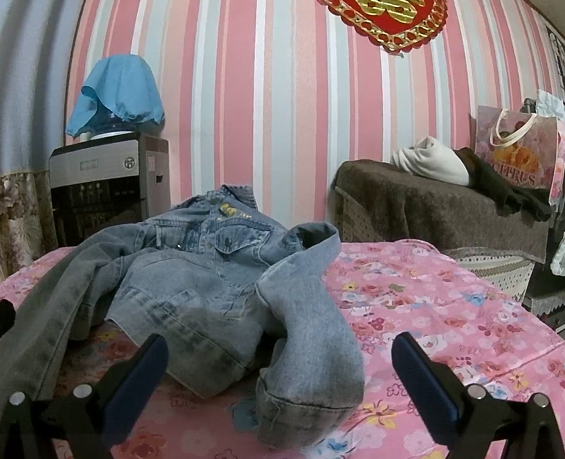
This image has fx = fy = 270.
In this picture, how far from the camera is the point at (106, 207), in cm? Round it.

around 69 centimeters

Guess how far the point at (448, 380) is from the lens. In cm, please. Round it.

around 7 centimeters

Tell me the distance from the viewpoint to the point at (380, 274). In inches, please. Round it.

around 17 inches

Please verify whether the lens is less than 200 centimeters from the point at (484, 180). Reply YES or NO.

YES

